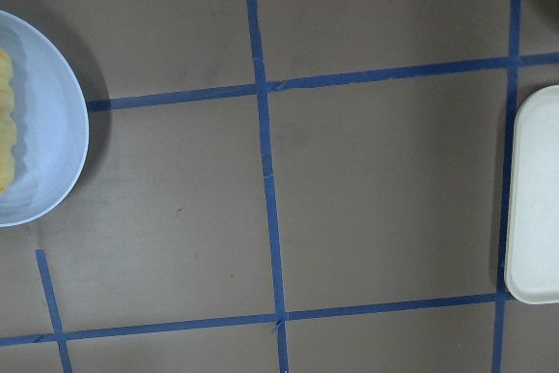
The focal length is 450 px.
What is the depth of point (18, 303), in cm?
49.1
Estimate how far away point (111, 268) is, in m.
0.479
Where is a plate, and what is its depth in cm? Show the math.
Pixel: (532, 251)
Edge pixels: (532, 95), (532, 302)
Size in the image = 302 - 95 = 207 px
True size ≈ 21.7 cm
Depth = focal length * true size / size in the image = 450 * 21.7 / 207 = 47.2 cm
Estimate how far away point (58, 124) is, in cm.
44.0
